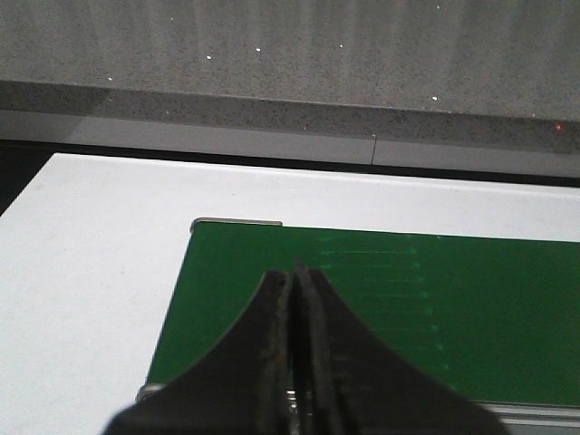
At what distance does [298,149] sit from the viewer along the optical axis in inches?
22.50

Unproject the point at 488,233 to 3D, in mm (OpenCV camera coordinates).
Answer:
(221, 40, 500)

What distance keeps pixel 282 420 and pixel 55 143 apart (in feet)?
2.031

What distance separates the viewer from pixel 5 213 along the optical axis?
49.0 cm

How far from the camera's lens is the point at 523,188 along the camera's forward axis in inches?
22.45

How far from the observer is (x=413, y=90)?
555 millimetres

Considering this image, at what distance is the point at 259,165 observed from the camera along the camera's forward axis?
1.931 ft

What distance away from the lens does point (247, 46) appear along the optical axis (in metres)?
0.555

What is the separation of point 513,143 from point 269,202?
0.994 feet

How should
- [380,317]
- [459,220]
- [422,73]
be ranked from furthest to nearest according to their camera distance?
[422,73] → [459,220] → [380,317]

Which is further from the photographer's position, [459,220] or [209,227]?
[459,220]

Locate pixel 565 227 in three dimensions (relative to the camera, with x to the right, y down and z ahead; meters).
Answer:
(0.314, 0.035, 0.512)

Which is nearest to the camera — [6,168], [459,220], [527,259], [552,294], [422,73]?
[552,294]

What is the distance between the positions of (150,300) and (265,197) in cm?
18.6

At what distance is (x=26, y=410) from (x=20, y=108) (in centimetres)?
38.3

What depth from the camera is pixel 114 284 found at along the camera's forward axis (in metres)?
0.419

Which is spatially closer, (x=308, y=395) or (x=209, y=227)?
(x=308, y=395)

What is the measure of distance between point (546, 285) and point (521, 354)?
7.6cm

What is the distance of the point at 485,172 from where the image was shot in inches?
22.67

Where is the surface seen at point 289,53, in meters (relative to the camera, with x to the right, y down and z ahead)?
(-0.002, -0.180, 0.558)

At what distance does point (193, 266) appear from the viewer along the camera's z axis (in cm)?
35.1

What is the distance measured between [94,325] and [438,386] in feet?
1.243

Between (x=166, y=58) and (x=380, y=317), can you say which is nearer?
(x=380, y=317)
